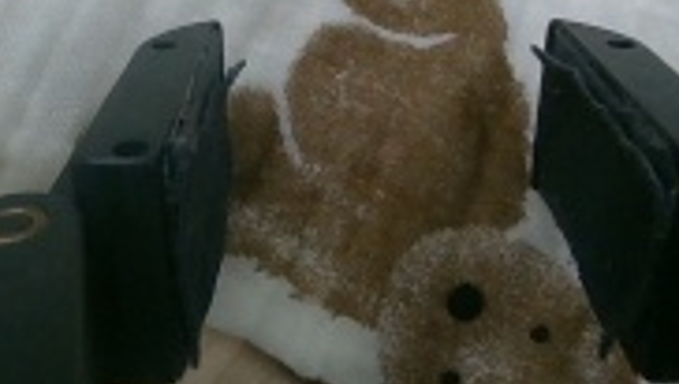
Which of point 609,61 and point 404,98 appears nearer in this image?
point 609,61

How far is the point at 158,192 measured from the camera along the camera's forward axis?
7.1 centimetres

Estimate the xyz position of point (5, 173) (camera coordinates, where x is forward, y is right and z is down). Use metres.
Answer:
(0.105, -0.044, -0.003)

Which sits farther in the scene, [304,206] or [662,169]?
[304,206]

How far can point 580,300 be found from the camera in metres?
0.110

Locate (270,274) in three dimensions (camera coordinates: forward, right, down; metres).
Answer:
(0.107, -0.009, 0.010)

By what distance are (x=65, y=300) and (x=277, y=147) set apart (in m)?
0.052

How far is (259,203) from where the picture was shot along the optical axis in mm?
108

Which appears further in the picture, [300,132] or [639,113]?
[300,132]

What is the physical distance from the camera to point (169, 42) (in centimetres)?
9.2

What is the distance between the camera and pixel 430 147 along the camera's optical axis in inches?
4.40

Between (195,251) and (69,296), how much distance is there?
0.063 feet

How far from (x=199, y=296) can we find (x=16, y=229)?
1.9 cm

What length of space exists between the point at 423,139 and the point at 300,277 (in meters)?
0.025

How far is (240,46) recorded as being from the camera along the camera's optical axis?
0.113 meters

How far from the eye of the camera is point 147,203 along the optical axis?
72 millimetres

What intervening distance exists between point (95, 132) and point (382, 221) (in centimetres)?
4.5

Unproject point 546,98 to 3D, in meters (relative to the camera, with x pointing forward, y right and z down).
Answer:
(0.097, 0.025, -0.011)

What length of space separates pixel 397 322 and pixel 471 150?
0.084ft

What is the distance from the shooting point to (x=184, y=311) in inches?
3.00

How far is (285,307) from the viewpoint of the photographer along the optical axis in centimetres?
10.6
